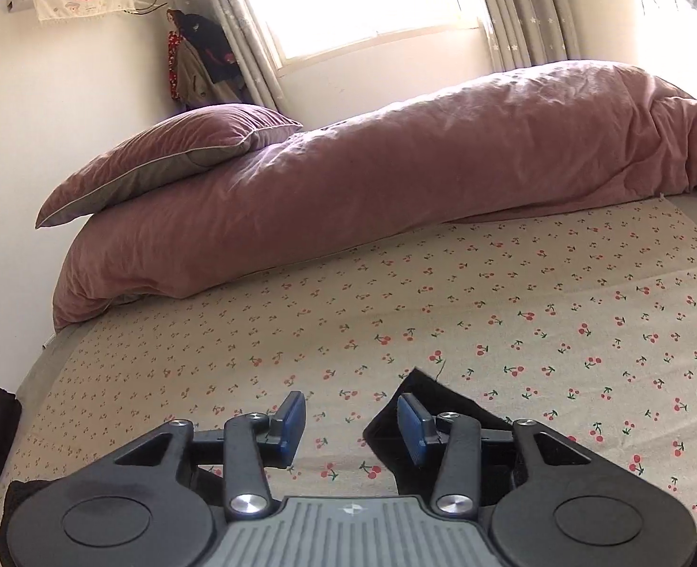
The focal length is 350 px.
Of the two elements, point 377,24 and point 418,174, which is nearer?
point 418,174

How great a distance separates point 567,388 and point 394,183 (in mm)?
344

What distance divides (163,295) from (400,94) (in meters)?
1.95

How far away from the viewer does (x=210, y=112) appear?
0.55m

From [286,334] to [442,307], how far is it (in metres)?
0.19

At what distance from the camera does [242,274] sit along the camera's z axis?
57.2 centimetres

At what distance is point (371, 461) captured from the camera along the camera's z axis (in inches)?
10.04

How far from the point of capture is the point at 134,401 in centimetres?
42.0

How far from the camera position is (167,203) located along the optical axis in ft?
1.91

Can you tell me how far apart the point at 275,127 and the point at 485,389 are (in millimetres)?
661

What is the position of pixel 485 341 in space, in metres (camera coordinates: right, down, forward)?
(0.133, 0.055, 0.324)

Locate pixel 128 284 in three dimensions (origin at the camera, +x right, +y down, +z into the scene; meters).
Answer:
(-0.441, -0.007, 0.612)

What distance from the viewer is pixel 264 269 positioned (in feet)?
1.95

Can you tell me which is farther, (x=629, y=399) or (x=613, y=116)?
(x=613, y=116)

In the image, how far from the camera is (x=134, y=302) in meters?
0.71

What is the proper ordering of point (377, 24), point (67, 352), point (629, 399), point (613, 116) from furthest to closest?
point (377, 24) > point (67, 352) > point (613, 116) > point (629, 399)

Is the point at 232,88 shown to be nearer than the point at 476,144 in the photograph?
No

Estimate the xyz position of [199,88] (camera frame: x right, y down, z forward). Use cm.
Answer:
(-95.9, -128.2, 189.6)

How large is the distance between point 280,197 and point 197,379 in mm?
277

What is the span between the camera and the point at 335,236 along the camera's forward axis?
51.5 centimetres

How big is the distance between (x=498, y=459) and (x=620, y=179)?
1.893 feet

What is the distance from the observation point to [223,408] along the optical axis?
1.180 feet

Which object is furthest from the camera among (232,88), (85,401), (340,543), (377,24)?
(232,88)
